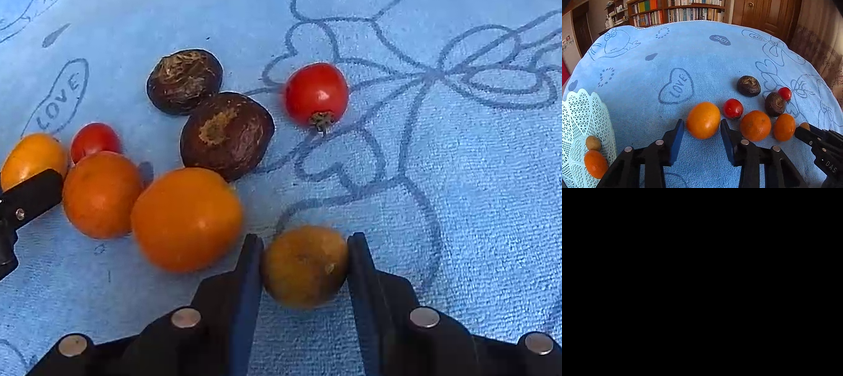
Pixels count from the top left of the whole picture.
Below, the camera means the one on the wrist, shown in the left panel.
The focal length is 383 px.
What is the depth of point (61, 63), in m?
0.265
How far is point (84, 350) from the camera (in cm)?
6.2
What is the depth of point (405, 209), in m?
0.135
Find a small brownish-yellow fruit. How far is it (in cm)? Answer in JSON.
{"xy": [305, 266], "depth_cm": 10.7}
